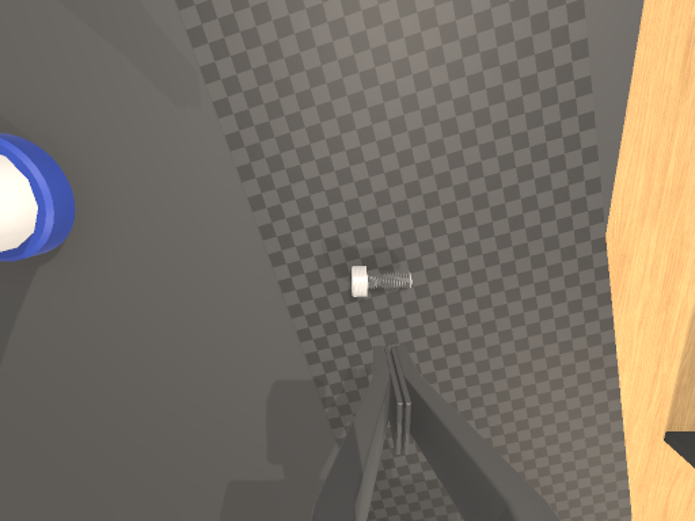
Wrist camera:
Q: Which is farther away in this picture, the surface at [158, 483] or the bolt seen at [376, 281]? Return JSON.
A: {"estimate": "surface at [158, 483]"}
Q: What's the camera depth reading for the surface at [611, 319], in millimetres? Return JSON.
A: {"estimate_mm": 270}
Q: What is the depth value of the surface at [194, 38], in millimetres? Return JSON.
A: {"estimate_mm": 223}
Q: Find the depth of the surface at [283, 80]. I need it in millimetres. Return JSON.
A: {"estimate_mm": 229}
